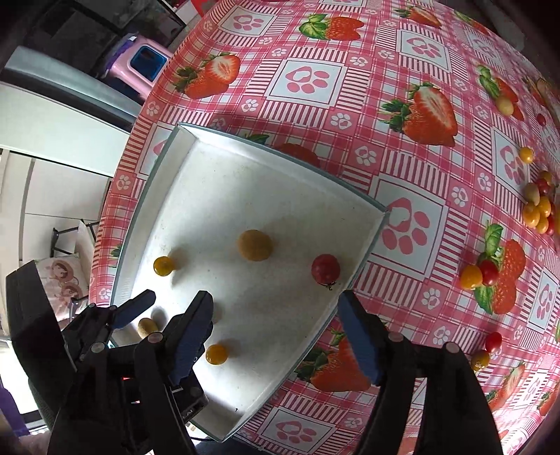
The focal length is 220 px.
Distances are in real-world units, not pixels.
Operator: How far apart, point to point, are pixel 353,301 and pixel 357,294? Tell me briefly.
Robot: The distance is about 6.8 centimeters.
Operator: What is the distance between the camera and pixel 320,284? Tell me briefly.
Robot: It's 15.7 centimeters away.
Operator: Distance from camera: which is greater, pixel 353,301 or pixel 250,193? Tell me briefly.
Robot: It would be pixel 250,193.
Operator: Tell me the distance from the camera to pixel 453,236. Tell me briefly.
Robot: Depth: 13.7 centimeters.
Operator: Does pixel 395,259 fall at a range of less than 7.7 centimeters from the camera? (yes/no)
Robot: No.
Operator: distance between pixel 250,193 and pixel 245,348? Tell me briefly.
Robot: I get 14.5 centimeters.
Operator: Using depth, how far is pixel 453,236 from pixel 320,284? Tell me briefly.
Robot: I'd say 12.6 centimeters.
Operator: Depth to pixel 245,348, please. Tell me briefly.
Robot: It's about 18.4 centimeters away.
